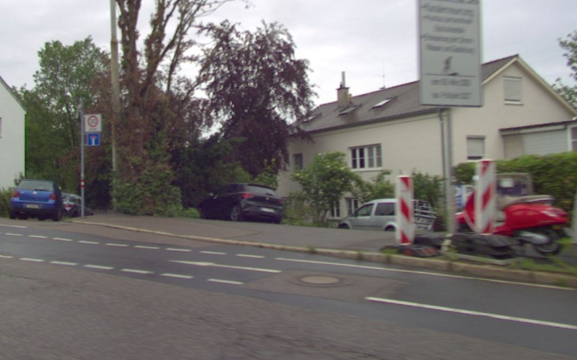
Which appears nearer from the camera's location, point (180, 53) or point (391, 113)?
point (180, 53)

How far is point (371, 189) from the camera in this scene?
25.6 metres

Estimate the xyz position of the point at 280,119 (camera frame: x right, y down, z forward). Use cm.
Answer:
(-53, -336, 3097)

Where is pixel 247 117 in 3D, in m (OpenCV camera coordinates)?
(-2.46, -3.60, 31.49)

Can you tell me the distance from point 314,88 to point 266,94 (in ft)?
12.2

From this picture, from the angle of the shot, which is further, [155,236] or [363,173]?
[363,173]

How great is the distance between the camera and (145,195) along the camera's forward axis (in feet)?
57.1

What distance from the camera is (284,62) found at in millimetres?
33038

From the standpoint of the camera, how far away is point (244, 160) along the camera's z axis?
91.9 feet

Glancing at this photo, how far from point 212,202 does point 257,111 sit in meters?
13.9

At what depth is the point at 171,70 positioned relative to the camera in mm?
19254

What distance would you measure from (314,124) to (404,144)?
31.8 feet

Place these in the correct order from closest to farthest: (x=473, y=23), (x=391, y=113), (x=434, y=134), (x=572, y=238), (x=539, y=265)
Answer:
(x=539, y=265)
(x=572, y=238)
(x=473, y=23)
(x=434, y=134)
(x=391, y=113)

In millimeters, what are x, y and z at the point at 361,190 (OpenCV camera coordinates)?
(3348, 439, 26522)

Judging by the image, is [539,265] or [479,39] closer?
[539,265]

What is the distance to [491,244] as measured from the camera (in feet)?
26.5

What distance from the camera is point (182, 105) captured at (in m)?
18.8

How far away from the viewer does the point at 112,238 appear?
11.7 meters

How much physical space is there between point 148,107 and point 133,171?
8.40 feet

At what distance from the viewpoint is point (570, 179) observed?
10.4 m

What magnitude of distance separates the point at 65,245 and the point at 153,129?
28.3ft

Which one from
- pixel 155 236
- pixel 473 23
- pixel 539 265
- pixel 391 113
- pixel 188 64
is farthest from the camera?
pixel 391 113

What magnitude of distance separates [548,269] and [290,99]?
24.7m
